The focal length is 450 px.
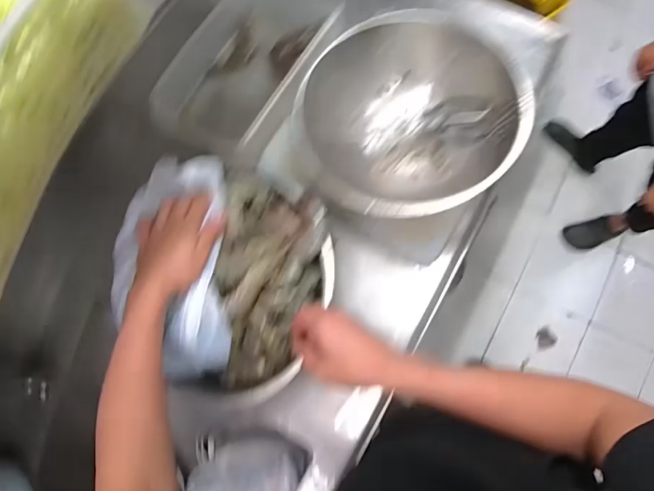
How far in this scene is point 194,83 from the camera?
2.700 ft

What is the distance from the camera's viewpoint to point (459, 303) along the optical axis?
139.1cm

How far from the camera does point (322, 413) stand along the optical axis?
634 millimetres

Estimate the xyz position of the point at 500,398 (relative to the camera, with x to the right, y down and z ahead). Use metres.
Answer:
(0.165, 0.153, 0.399)

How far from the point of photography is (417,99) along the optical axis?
723 millimetres

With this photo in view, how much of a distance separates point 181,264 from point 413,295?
35.2 centimetres

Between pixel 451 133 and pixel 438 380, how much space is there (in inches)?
16.00

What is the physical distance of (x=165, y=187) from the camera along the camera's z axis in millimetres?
604

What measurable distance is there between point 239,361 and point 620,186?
1.502 m

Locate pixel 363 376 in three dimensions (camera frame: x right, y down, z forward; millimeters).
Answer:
(35, 138, 459)

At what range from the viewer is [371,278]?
715 mm

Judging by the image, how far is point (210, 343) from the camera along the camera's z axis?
540 mm

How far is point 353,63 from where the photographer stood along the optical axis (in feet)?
2.135

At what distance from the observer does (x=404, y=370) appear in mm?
439

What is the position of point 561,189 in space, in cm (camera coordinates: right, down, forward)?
(84.1, -20.6, 144.8)
